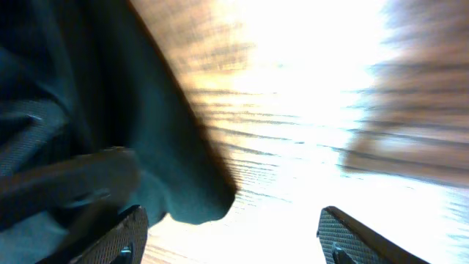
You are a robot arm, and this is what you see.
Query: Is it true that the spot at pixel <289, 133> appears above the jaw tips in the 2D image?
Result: Yes.
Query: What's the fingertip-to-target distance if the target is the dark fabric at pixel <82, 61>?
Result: 10.0 centimetres, roughly.
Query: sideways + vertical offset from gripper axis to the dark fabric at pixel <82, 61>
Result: It's 7.2 centimetres left and 5.4 centimetres up.
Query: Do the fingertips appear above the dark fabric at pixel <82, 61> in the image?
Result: No.
